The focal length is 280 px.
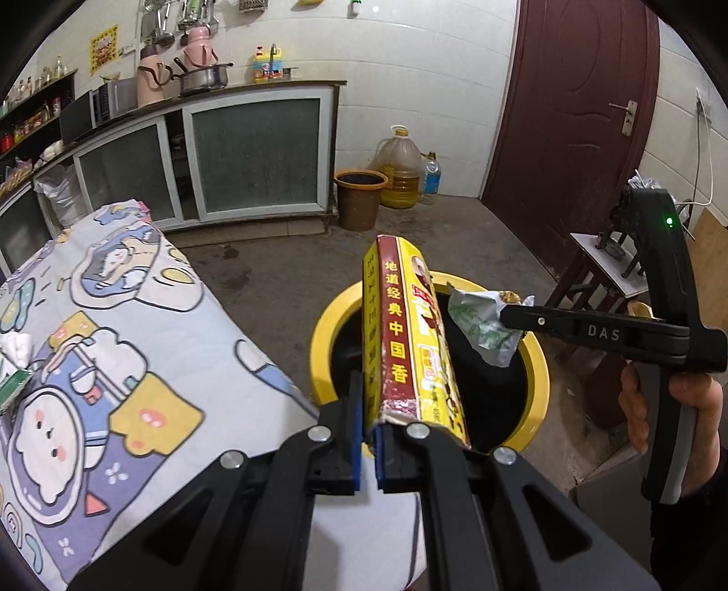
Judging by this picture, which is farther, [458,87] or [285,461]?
[458,87]

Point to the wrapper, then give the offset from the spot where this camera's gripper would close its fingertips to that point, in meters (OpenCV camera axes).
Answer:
(482,328), offset (0.093, -0.021, 0.075)

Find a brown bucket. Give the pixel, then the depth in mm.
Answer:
(360, 200), 1236 mm

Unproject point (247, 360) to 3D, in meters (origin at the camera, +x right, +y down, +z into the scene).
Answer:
(-0.097, 0.042, 0.217)

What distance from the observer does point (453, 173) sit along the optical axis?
5.659 ft

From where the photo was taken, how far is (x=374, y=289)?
5.30 inches

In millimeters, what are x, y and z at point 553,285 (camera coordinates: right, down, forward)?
(1005, -129, 1232)

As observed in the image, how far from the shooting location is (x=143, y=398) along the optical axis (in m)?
0.16

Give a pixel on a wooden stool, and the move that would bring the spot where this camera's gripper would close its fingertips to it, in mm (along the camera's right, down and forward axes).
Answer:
(596, 273), offset (752, -153, 537)

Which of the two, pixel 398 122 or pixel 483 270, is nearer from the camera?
pixel 483 270

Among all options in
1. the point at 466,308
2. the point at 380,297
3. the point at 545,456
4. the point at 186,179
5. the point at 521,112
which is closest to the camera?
the point at 380,297

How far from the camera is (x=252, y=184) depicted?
3.467 feet

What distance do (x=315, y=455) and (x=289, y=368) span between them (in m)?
0.77

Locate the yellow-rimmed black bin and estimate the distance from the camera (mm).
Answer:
(537,364), 277 mm

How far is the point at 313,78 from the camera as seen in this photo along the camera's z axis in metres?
1.14

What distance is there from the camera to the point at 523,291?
3.802 feet

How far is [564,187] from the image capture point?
1.09m

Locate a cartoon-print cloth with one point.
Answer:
(114, 328)

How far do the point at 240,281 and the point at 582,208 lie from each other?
162.2 centimetres

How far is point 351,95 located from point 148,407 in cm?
171.0

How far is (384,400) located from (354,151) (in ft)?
5.77

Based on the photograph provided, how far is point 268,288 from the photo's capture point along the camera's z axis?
1030mm
